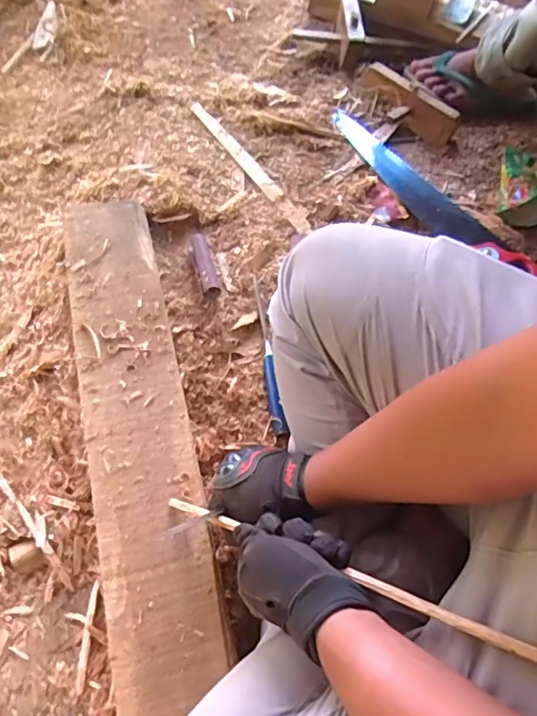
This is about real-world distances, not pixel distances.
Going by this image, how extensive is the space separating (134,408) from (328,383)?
24.2cm

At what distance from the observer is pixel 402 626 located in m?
0.427

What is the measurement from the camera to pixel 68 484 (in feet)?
2.090

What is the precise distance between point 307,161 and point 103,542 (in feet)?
2.159

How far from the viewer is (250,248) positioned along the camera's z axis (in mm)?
783

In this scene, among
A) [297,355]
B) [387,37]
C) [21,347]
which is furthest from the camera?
[387,37]

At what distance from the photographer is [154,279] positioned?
2.314ft

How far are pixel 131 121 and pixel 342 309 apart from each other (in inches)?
23.96

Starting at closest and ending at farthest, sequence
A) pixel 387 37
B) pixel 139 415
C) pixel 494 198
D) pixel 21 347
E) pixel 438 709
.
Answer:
pixel 438 709, pixel 139 415, pixel 21 347, pixel 494 198, pixel 387 37

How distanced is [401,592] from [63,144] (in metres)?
0.867

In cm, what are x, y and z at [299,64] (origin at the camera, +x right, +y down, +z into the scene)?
(5.9, -57.0, 100.6)

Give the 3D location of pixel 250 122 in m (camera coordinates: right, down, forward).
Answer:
(-0.032, -0.404, 0.889)

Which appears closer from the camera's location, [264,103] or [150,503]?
[150,503]

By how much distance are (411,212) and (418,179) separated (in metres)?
0.074

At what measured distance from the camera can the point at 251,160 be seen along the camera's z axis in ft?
2.831

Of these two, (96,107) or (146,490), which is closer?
(146,490)

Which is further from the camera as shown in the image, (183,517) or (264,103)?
(264,103)

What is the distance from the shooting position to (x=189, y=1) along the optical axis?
3.488ft

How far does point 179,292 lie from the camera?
2.520 ft

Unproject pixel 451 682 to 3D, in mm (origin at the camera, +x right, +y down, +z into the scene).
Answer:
(119, 212, 338)

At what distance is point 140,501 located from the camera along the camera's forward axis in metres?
0.576

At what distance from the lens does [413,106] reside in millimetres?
905

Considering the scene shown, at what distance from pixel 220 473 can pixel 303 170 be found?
0.543 m
